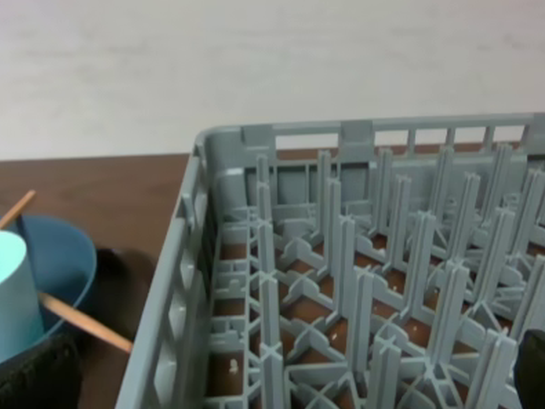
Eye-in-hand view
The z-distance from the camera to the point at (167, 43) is 0.544 metres.
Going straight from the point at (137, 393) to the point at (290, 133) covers 0.296 metres.
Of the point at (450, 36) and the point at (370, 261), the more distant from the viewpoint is the point at (450, 36).
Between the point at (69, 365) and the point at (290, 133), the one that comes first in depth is the point at (69, 365).
